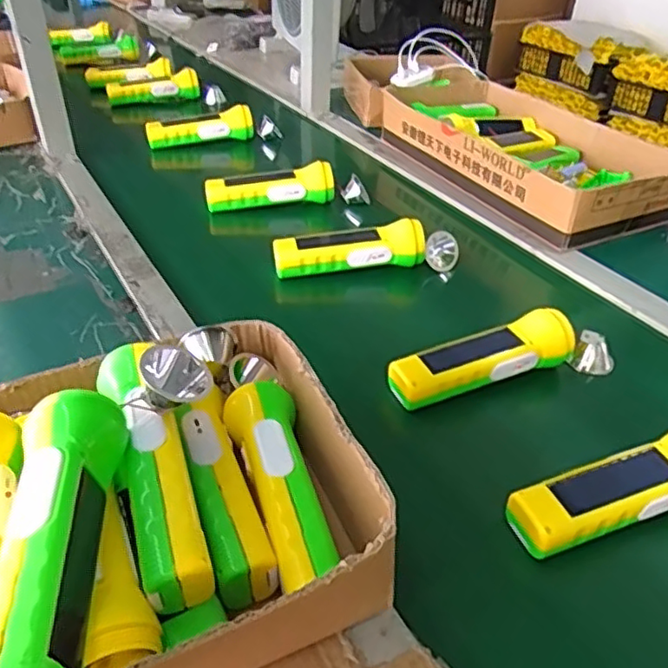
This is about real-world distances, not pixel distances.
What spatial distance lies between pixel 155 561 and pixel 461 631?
0.612 feet

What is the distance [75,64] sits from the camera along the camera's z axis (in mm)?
1306

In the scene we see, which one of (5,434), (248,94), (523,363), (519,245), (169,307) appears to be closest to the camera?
(5,434)

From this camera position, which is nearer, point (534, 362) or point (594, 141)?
point (534, 362)

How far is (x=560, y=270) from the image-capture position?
28.86 inches

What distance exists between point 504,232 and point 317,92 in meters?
0.470

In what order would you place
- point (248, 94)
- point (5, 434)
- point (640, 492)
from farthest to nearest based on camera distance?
1. point (248, 94)
2. point (640, 492)
3. point (5, 434)

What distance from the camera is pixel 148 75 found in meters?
1.208

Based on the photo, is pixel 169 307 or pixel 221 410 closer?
pixel 221 410

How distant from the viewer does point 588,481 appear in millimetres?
422

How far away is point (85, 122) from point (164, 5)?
2.234ft

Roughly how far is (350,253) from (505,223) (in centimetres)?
23.6

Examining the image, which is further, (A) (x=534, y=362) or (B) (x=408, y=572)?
(A) (x=534, y=362)

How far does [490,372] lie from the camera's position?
52.8cm

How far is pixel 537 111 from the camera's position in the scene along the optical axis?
98.6cm

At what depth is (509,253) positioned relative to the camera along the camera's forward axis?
80.2 cm

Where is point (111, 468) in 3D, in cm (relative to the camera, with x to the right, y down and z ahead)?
(-12.2, 7.4, 34.3)

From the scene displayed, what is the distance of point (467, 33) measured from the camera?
2032 millimetres

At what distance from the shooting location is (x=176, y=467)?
0.348 meters

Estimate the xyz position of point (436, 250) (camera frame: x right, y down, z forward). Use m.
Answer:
(0.117, -0.095, 0.708)

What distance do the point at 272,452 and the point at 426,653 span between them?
0.483 feet

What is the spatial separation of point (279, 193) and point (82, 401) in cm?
51.8

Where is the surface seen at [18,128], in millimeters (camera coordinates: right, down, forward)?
(-479, -312, 948)
